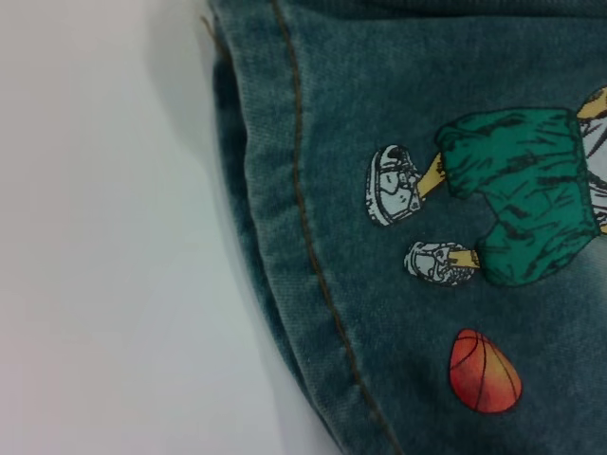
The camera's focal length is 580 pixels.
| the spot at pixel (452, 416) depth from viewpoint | 0.198 metres |
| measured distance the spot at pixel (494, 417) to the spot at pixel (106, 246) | 0.141 metres |
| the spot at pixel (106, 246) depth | 0.166 metres |
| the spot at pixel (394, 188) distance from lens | 0.189 metres |
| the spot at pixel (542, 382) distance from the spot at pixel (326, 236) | 0.097 metres |
